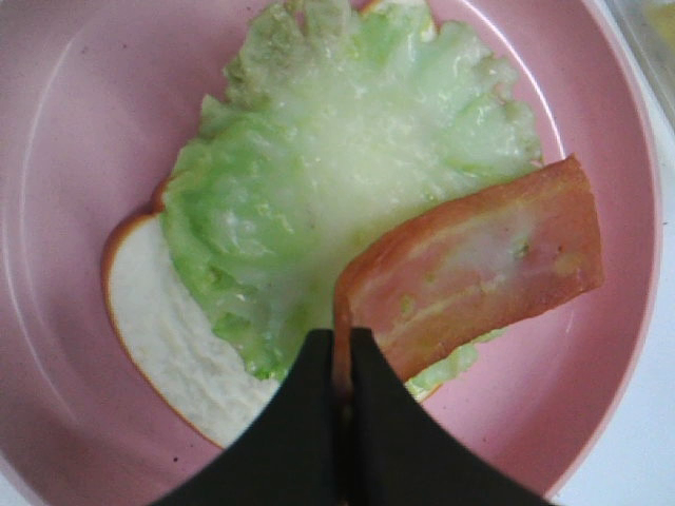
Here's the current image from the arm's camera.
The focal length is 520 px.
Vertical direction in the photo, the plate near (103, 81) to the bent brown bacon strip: down.
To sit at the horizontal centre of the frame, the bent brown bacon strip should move left.
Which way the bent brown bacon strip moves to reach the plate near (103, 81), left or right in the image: left.
